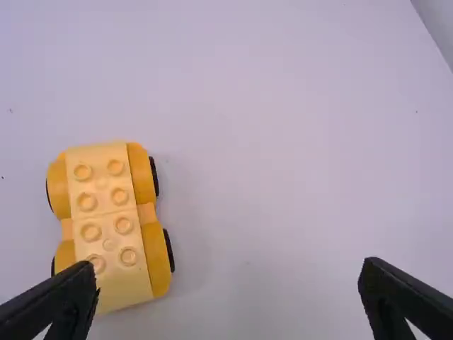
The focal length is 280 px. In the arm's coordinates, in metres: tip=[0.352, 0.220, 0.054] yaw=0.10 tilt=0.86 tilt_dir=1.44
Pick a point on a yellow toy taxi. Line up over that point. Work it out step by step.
Yellow toy taxi: at (102, 185)
Where the gripper would land: (194, 279)
Error right in the picture ≈ -0.056 m
Error up in the picture ≈ 0.046 m
Picture right, in the arm's axes = (cos(yaw), sin(yaw)) = (cos(0.10), sin(0.10)) = (0.995, 0.100)
Picture up, in the arm's axes = (-sin(yaw), cos(yaw)) = (-0.100, 0.995)
Move = error right × picture right + error up × picture up = -0.056 × (0.995, 0.100) + 0.046 × (-0.100, 0.995) = (-0.060, 0.040) m
Target = tip + move = (0.352, 0.220) + (-0.060, 0.040) = (0.292, 0.260) m
Length of the move = √((-0.060)² + 0.040²) = 0.072 m
Lined up already (within 0.02 m)? 0.072 ≥ 0.02, so no
